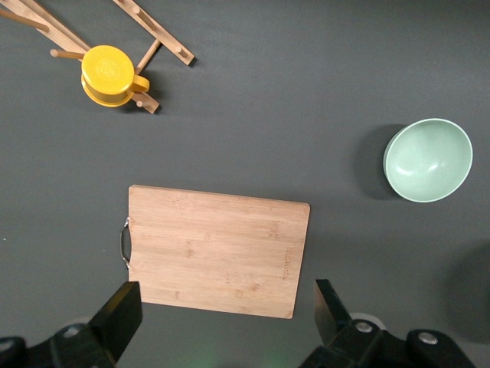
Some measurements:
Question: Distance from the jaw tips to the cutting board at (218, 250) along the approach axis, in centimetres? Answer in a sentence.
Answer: Projected onto the approach axis, the distance from the fingertips to the cutting board at (218, 250) comes to 39.2 centimetres.

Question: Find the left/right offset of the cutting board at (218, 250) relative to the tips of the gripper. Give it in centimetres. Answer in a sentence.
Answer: Laterally, the cutting board at (218, 250) lies away from the gripper tips by 4.5 centimetres to the left.

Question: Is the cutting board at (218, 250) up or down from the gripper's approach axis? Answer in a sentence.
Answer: In the end effector's frame, the vertical direction toward the cutting board at (218, 250) is down.

